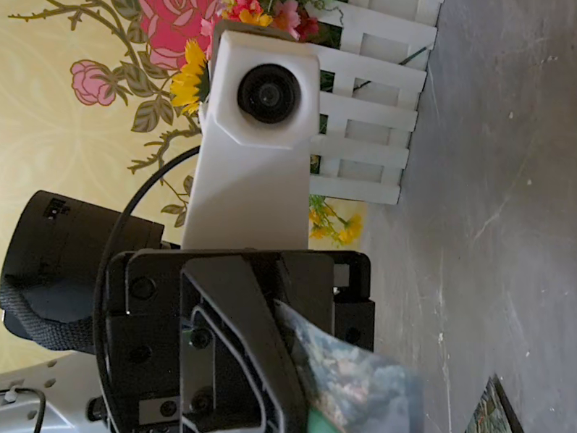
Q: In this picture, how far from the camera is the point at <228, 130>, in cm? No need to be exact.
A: About 18 centimeters.
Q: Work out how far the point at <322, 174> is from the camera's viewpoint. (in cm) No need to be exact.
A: About 48 centimeters.
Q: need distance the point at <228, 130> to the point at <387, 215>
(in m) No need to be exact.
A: About 0.37 meters.
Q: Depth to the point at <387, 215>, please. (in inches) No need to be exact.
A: About 21 inches.
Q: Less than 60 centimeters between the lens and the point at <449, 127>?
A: Yes.
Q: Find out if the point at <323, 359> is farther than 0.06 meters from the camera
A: Yes.
